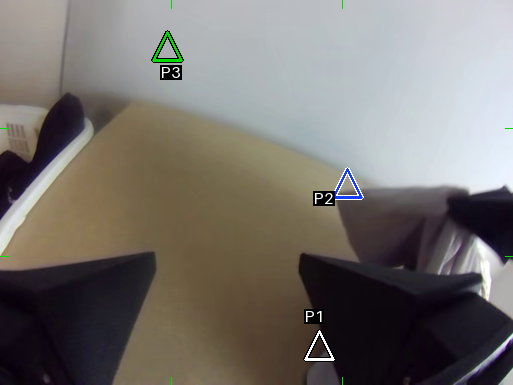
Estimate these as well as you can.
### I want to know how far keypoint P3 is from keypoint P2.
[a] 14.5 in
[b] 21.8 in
b

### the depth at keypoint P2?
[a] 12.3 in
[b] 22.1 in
b

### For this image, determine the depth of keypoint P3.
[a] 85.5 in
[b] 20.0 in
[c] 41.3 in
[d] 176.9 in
b

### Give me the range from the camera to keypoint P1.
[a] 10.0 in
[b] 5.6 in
a

